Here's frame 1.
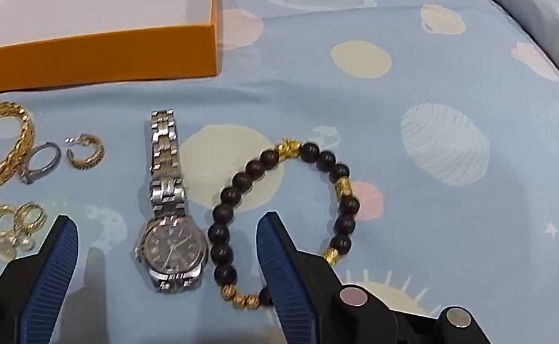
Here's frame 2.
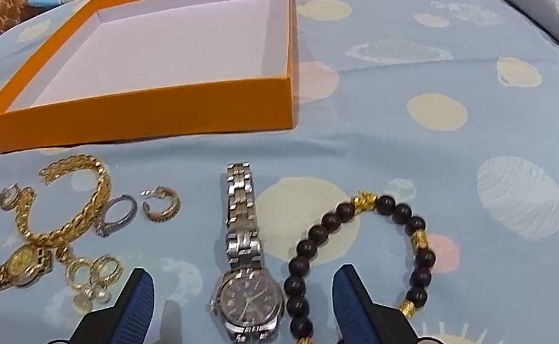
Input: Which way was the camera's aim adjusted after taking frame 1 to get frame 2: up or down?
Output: up
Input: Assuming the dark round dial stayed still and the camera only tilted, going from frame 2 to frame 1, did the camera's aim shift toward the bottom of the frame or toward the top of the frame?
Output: toward the bottom of the frame
